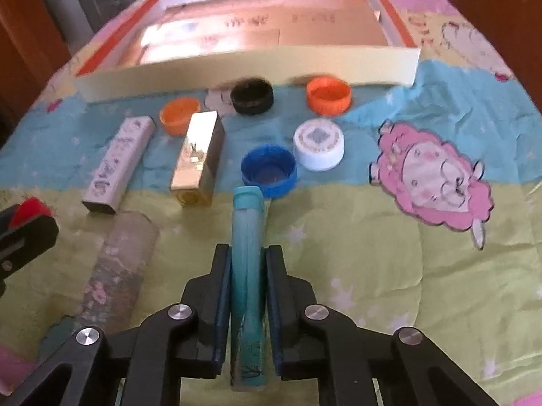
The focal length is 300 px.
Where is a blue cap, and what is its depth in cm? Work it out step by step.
Location: (269, 168)
Edge pixels: (241, 171), (296, 171)
Size in pixels = 296 − 241 = 55 px
True size ≈ 3.0 cm
Distance from the camera = focal length × true size ÷ size in pixels = 300 × 3.0 ÷ 55 = 16.4 cm
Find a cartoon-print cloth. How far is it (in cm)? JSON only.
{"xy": [448, 223], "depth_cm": 13.5}
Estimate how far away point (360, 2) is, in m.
0.302
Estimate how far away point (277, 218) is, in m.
0.156
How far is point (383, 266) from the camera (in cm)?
13.0
